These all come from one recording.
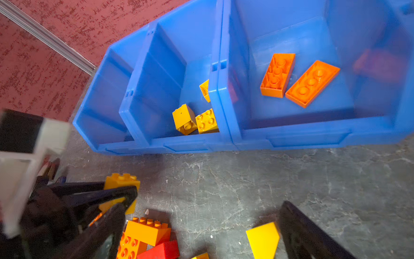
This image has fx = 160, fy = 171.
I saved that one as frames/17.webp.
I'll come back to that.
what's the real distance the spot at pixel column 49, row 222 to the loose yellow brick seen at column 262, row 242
19.7 centimetres.

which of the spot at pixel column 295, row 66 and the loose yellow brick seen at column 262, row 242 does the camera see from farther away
The spot at pixel column 295, row 66.

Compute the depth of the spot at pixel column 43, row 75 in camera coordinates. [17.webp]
57.3 centimetres.

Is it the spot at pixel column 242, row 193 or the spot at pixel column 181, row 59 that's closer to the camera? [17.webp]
The spot at pixel column 242, row 193.

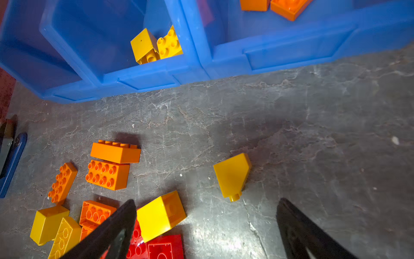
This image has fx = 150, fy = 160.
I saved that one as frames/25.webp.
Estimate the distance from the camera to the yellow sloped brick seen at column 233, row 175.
13.2 centimetres.

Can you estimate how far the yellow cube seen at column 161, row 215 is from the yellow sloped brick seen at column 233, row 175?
8.7 centimetres.

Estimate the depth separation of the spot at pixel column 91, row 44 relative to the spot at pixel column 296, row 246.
10.5 centimetres.

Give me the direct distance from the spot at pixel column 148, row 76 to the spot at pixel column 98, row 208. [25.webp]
19.9 centimetres.

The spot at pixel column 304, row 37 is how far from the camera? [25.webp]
10.7 centimetres.

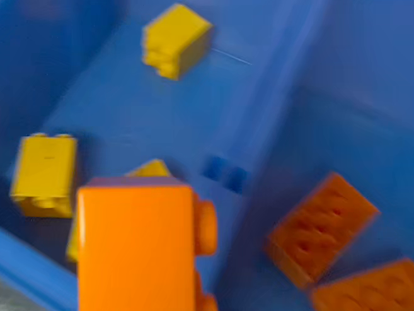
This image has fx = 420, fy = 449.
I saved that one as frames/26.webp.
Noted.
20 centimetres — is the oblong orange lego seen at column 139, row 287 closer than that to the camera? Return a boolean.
True

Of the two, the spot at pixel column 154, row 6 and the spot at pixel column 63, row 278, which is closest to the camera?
The spot at pixel column 63, row 278.

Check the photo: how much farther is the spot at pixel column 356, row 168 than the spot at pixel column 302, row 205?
4.2 centimetres.

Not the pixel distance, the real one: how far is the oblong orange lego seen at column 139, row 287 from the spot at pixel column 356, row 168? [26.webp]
26.6 centimetres.

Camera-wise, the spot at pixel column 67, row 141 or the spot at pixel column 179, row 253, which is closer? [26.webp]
The spot at pixel column 179, row 253.

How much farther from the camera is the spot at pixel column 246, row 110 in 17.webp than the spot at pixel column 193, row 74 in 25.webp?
7.8 centimetres.

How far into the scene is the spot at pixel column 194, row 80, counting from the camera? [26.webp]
33.4 centimetres.

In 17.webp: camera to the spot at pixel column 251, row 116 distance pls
25.8 centimetres.

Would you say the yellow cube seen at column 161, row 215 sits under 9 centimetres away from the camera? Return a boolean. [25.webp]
False

